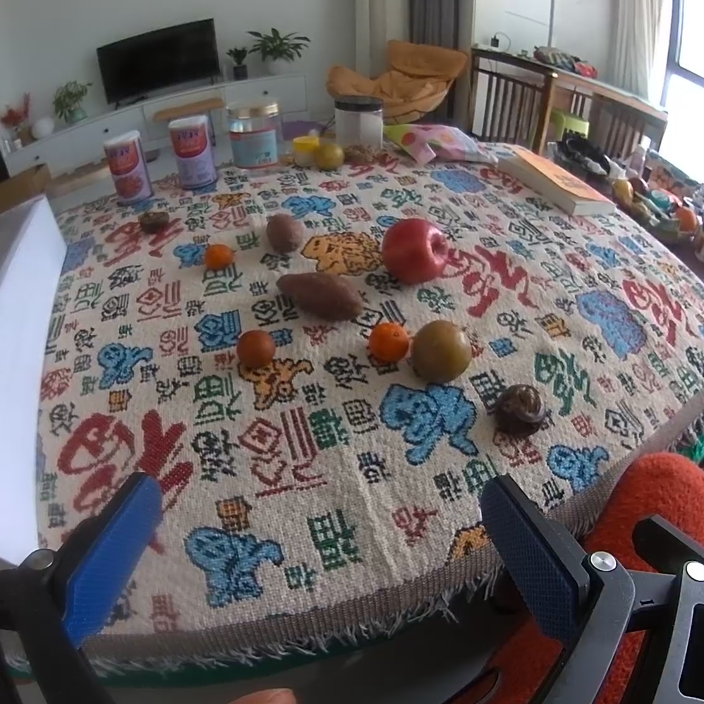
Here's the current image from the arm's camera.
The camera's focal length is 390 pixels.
(1) With x increasing rightward in the image, would sorting the list [the sweet potato @ x=318, y=295, the dark wrinkled fruit @ x=520, y=409] by descending x leave it unchanged?
Solution: No
(2) Which piece, right or left, would the red apple @ x=414, y=249 land in if the picture were sliced top to bottom at a point between the reddish-brown fruit @ x=254, y=348 and the red apple @ x=414, y=249?
Solution: Right
(3) Imagine looking back at the camera from the far side of the scene. Would the dark wrinkled fruit @ x=520, y=409 be on your right or left compared to the reddish-brown fruit @ x=254, y=348?
Solution: Left
